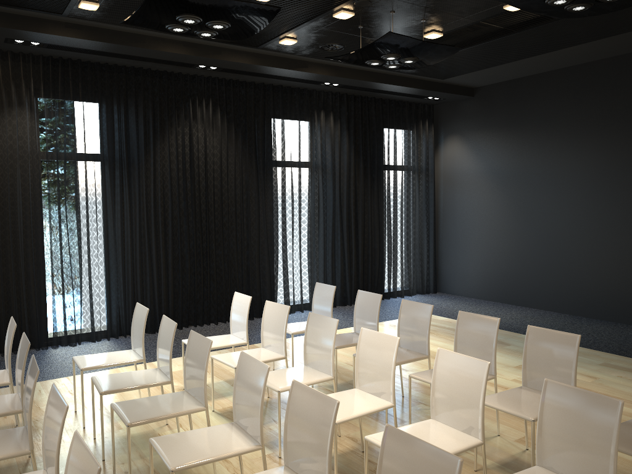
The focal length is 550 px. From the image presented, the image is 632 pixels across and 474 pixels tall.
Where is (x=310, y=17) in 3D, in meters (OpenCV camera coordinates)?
(-0.06, -2.33, 5.81)

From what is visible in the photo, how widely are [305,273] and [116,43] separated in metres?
4.24

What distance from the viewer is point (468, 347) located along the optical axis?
13.5ft

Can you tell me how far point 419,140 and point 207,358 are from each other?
7.34m

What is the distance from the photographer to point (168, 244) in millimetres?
7295

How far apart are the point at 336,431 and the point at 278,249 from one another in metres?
5.34

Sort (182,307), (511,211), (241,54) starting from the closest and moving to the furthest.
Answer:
1. (241,54)
2. (182,307)
3. (511,211)

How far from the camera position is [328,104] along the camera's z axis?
868 cm

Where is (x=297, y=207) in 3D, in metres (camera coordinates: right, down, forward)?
(-0.29, -0.45, 8.45)

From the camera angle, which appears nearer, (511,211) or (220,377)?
(220,377)

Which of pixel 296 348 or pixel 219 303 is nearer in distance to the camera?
pixel 296 348

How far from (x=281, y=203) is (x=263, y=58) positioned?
2.12 m

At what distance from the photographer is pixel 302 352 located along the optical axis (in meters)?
6.33

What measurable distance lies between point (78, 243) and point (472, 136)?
6.58 meters

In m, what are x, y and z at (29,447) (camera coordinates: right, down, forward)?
(-1.48, 1.09, 2.83)

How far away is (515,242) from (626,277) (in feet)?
5.92

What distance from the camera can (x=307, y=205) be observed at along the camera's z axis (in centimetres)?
849

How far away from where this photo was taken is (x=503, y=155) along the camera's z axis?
9030 millimetres

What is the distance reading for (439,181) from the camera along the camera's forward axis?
10.2 m

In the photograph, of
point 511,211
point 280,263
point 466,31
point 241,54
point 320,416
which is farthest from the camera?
point 511,211

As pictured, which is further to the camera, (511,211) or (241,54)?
(511,211)

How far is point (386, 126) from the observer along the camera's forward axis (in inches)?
369

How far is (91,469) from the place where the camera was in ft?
6.02
